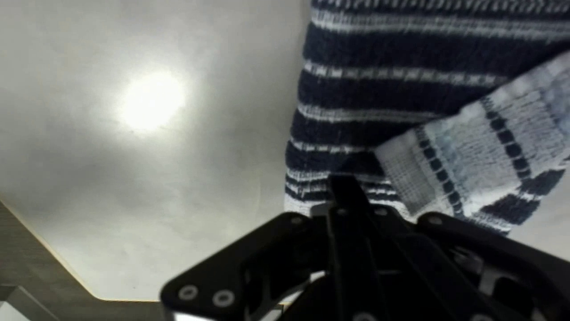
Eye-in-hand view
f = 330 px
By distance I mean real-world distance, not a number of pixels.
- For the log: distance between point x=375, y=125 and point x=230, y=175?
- Approximately 0.093m.
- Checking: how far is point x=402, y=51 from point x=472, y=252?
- Approximately 0.074m.
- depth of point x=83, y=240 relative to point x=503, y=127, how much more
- Approximately 0.126m.
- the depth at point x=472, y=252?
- Approximately 0.107m.
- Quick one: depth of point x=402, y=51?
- Approximately 0.123m.
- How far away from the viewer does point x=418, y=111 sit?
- Approximately 0.140m.
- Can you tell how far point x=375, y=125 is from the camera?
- Approximately 0.147m.
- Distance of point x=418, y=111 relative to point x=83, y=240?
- Approximately 0.256m.
